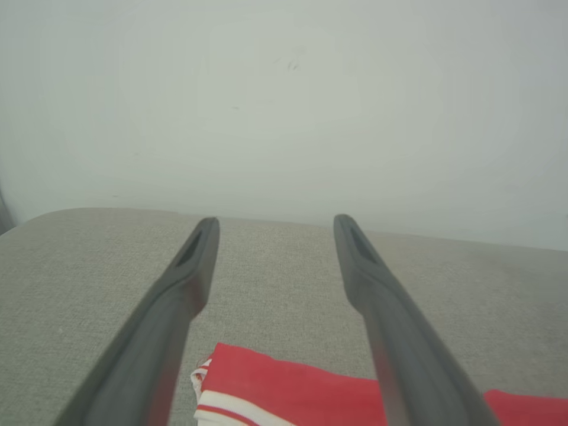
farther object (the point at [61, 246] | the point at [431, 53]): the point at [431, 53]
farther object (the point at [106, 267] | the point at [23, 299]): the point at [106, 267]
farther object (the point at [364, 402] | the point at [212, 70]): the point at [212, 70]
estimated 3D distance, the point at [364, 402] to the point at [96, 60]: 27.9 inches
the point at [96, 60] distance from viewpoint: 22.1 inches
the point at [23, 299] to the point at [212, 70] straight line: 18.8 inches
